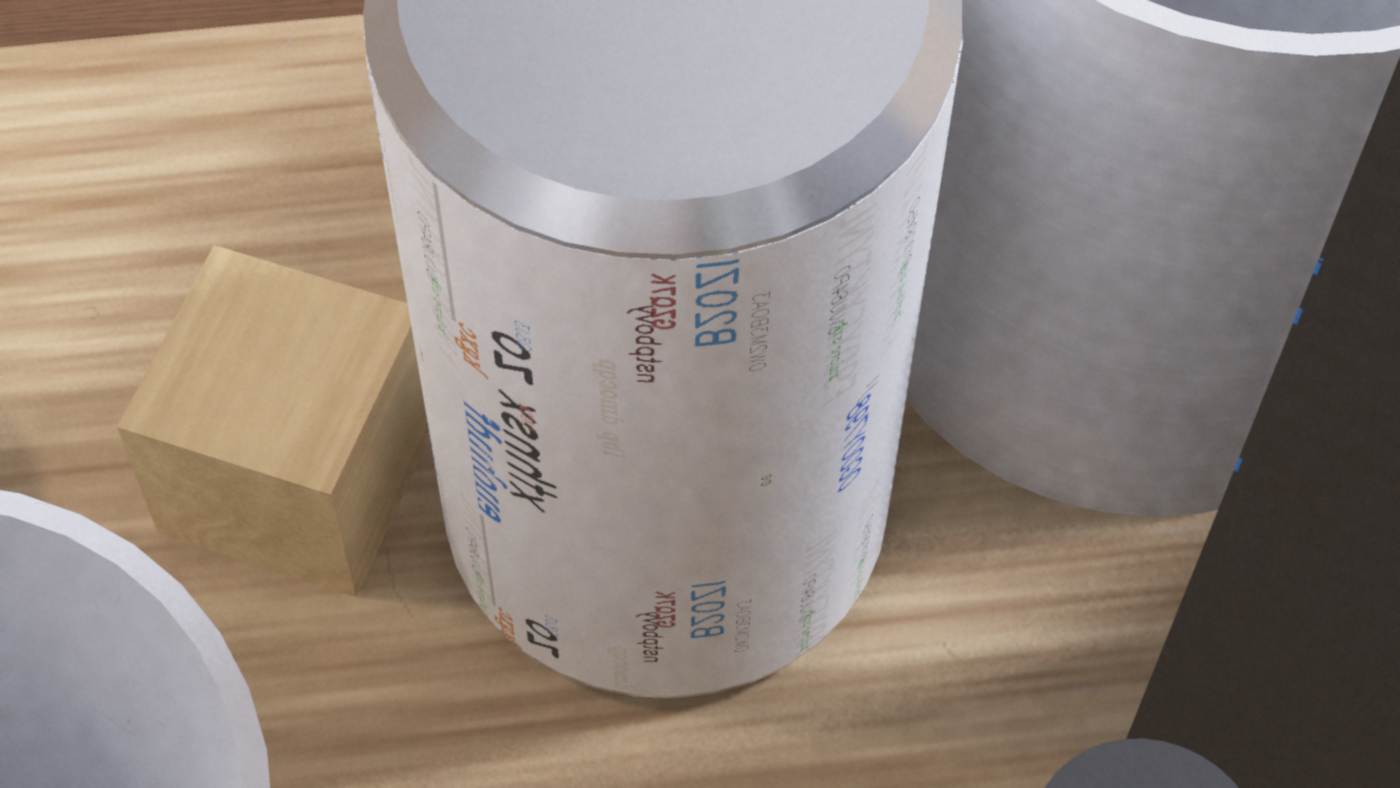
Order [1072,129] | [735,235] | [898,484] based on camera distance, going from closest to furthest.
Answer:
1. [735,235]
2. [1072,129]
3. [898,484]

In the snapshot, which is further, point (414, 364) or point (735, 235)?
point (414, 364)

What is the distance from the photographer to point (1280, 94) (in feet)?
0.944

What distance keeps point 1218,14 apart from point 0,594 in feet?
0.702

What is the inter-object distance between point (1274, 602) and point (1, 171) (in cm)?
24.2

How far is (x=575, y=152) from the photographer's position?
26.0 cm

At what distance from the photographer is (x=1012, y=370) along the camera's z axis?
355mm

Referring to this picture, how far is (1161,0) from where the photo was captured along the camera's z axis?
403 millimetres

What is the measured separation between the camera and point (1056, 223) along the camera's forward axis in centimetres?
32.2

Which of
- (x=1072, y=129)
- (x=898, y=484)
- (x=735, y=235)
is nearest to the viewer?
(x=735, y=235)

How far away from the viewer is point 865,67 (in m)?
0.266

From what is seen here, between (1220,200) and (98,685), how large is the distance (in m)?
0.151

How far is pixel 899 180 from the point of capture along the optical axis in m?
0.268

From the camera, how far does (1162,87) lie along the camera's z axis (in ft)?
0.955

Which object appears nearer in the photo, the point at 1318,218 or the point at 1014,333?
the point at 1318,218

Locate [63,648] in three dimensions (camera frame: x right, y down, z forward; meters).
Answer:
(-0.078, 0.031, 0.307)

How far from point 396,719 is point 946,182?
0.361 ft

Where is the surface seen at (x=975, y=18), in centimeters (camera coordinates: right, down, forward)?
(3.4, -4.6, 30.5)

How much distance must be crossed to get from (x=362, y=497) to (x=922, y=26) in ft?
0.413

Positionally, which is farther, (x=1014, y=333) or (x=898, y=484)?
(x=898, y=484)

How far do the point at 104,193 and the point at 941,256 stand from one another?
0.143 m

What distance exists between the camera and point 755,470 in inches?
11.92

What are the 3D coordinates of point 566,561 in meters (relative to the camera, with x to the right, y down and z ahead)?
(-0.017, 0.022, 0.325)
